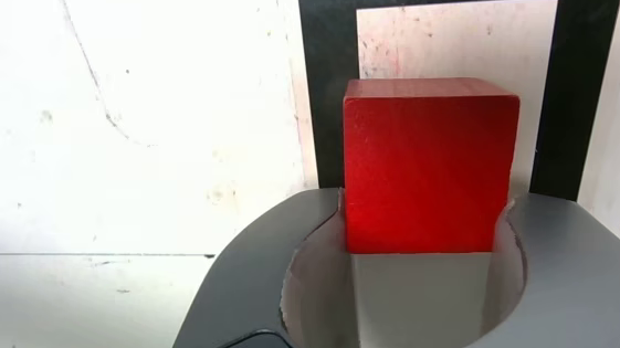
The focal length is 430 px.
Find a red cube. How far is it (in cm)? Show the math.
Pixel: (428, 141)
Opposite edges: (345, 165), (510, 165)
Size in the image = 510 - 345 = 165 px
Actual size: about 4.4 cm
Depth = focal length * actual size / size in the image = 430 * 4.4 / 165 = 11.5 cm
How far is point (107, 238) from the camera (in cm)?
19.0
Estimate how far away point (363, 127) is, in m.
0.113
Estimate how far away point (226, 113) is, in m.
0.156
